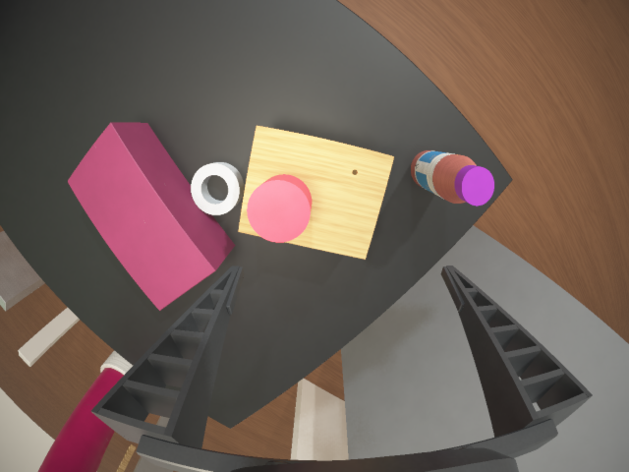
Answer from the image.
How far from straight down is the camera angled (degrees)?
19 degrees.
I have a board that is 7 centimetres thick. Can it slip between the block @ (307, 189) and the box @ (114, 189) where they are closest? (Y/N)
N.
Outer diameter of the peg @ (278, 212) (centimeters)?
5 centimetres.
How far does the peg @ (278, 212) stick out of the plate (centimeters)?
4 centimetres.
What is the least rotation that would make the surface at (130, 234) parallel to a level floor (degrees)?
0 degrees.
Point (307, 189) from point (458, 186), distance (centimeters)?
12 centimetres.
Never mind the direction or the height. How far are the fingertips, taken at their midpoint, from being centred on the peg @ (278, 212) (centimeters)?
4 centimetres.
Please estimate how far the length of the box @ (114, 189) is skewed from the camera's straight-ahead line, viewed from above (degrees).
39 degrees.
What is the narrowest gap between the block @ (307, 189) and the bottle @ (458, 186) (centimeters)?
4 centimetres.
